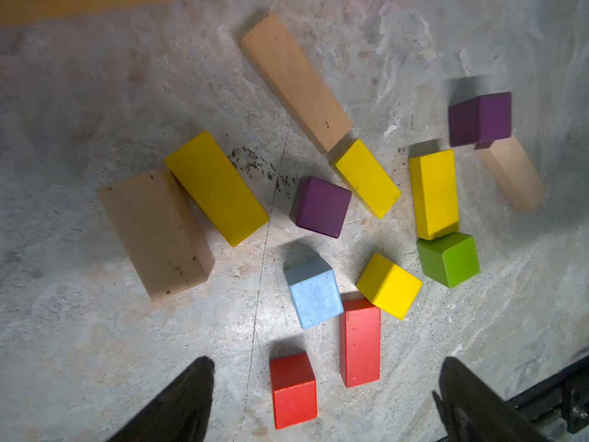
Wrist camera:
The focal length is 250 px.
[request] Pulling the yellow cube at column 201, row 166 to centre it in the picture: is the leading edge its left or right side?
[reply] right
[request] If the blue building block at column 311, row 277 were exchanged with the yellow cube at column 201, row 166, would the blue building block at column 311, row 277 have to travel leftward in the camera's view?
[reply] yes
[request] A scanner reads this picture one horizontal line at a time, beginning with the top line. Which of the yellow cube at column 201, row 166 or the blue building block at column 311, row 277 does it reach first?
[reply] the yellow cube
